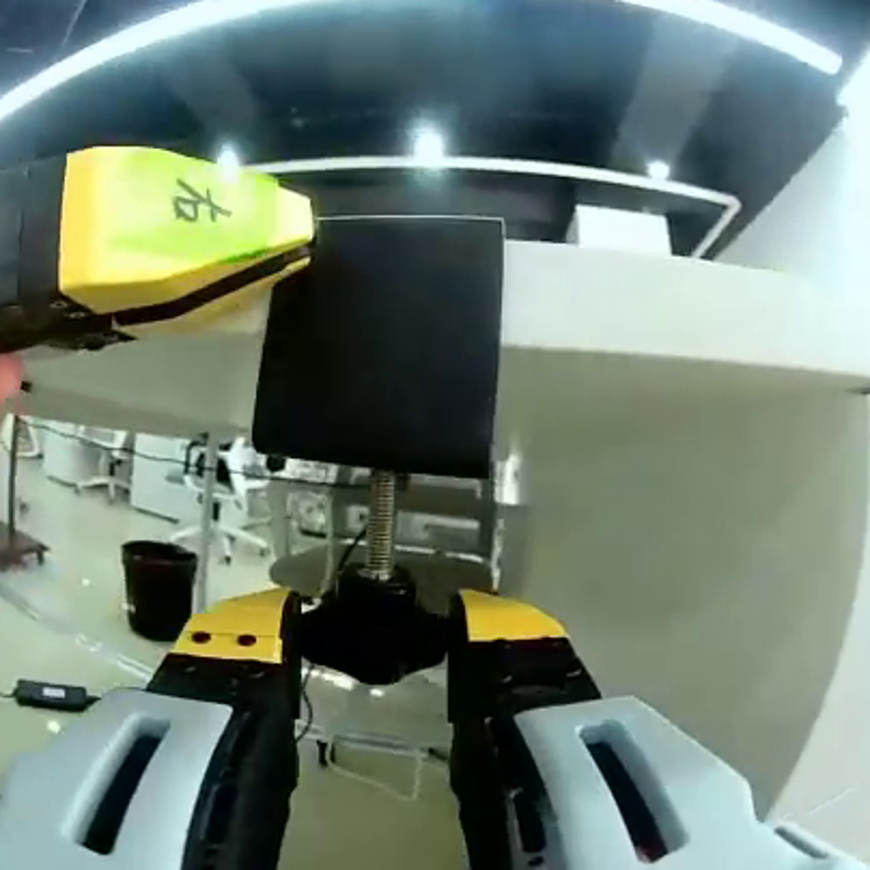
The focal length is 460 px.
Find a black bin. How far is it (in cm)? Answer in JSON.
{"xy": [160, 588], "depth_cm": 112.2}
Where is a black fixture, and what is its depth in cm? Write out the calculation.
Pixel: (382, 341)
Opposite edges: (256, 436), (492, 456)
Size in pixels = √((492 − 256)² + (456 − 436)²) = 237 px
Real size ≈ 4.6 cm
Distance = focal length × real size / size in pixels = 460 × 4.6 / 237 = 8.9 cm
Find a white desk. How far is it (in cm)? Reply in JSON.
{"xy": [683, 319], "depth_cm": 8.0}
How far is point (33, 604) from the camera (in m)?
1.025
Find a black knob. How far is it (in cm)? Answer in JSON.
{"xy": [371, 649], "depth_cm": 9.0}
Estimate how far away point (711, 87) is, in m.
1.839
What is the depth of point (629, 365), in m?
0.085
